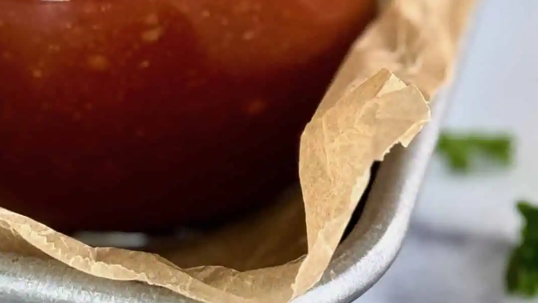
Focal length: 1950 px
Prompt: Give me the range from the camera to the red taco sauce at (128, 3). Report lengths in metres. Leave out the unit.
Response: 0.27

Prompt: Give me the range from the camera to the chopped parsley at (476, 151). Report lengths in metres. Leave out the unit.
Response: 0.31

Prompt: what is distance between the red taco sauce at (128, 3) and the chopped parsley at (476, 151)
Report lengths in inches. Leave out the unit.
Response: 3

